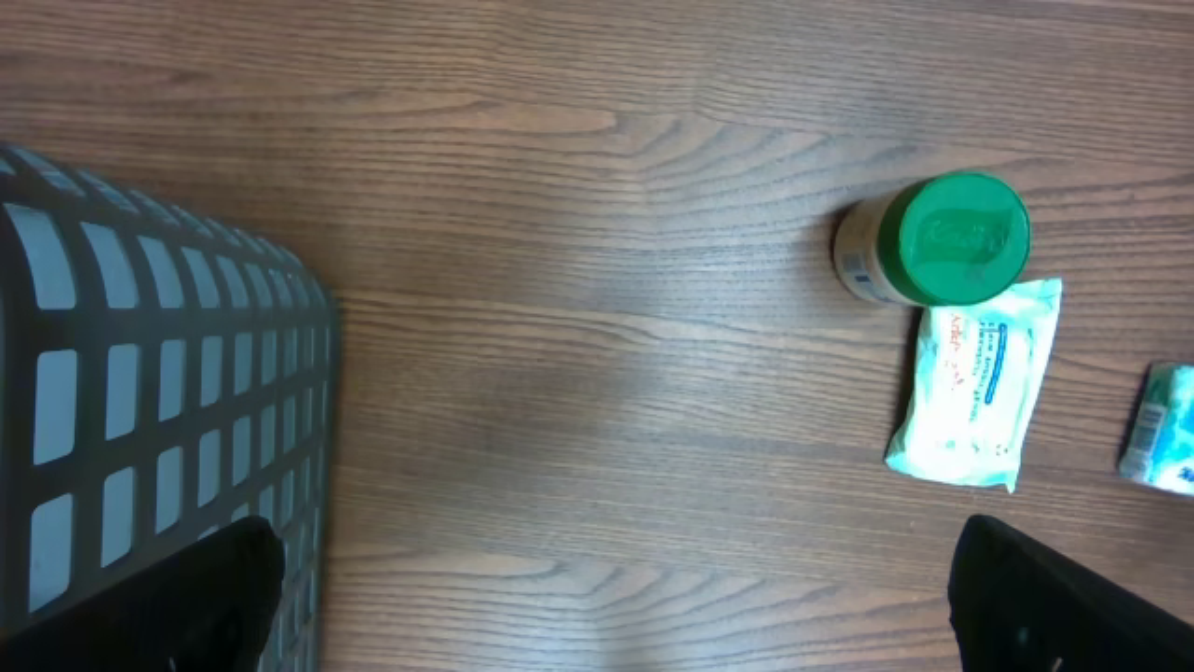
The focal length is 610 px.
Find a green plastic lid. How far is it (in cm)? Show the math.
Position in the image: (956, 230)
Endpoints: (946, 176), (961, 304)
Span in pixels = sqrt((961 - 946)^2 + (304 - 176)^2) = 129 px
Physical span: about 6.2 cm
Depth = focal length * physical span / span in pixels = 610 * 6.2 / 129 = 29.3 cm
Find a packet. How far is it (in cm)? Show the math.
Position in the image: (984, 344)
Endpoints: (917, 359), (1038, 391)
Span in pixels = sqrt((1038 - 917)^2 + (391 - 359)^2) = 125 px
Physical span: about 7.3 cm
Depth = focal length * physical span / span in pixels = 610 * 7.3 / 125 = 35.6 cm
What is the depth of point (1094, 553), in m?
0.391
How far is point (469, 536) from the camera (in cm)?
39.0
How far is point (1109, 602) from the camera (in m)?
0.067
